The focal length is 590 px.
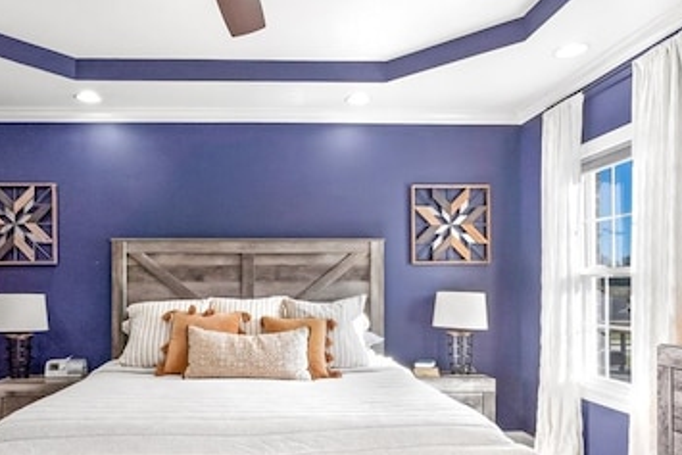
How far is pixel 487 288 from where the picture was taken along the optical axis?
4553 mm

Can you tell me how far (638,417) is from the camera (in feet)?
10.0

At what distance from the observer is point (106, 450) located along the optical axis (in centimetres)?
186

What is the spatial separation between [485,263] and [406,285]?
62 cm

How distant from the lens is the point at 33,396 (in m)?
3.43

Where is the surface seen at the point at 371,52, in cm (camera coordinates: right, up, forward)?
(17, 106, 380)

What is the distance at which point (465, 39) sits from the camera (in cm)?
360

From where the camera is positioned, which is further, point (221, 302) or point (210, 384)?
point (221, 302)

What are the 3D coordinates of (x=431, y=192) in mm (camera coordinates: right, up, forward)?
(648, 242, 4550)

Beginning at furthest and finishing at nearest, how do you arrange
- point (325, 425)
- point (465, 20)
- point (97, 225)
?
1. point (97, 225)
2. point (465, 20)
3. point (325, 425)

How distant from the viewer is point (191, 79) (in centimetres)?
374

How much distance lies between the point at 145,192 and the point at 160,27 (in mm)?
1348

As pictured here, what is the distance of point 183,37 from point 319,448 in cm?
248

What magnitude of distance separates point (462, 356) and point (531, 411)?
0.73 m

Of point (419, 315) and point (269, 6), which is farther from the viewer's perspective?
point (419, 315)

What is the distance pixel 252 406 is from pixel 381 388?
0.72 m

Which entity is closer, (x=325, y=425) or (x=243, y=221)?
(x=325, y=425)

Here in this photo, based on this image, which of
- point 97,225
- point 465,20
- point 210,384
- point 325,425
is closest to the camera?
point 325,425

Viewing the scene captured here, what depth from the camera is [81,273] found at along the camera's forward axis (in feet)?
13.4

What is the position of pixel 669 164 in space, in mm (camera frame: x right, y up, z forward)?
(1507, 278, 3010)

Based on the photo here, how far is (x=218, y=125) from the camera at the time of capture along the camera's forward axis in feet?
14.3

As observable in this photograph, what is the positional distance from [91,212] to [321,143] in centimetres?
177

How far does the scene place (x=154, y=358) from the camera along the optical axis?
3416 millimetres
